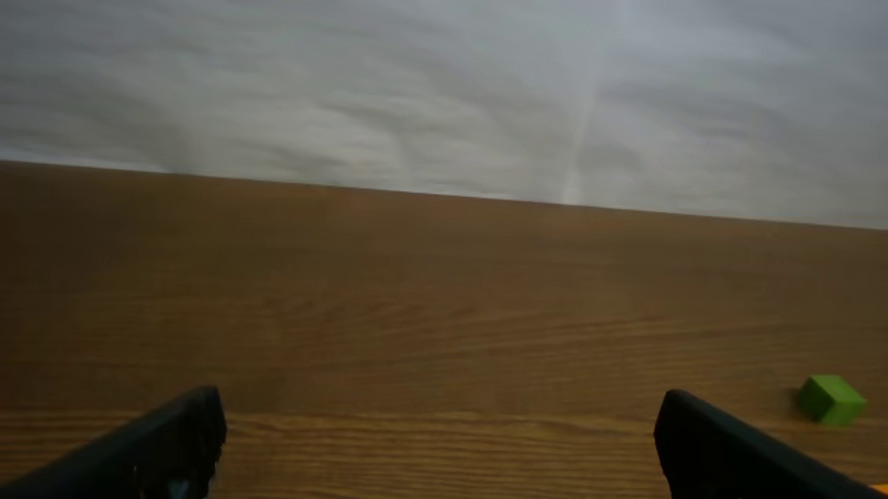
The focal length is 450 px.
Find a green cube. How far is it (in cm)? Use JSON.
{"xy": [830, 401], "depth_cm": 33.7}
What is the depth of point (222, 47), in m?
0.533
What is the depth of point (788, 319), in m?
0.468
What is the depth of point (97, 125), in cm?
56.6
